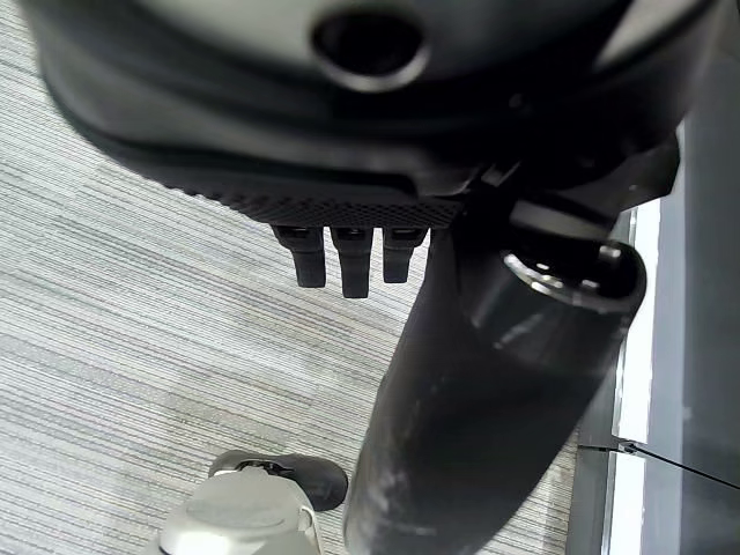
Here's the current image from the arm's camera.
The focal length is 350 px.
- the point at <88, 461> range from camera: 17.8in
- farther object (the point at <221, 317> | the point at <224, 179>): the point at <221, 317>
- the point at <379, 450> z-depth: 4.1in
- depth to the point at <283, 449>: 20.4in
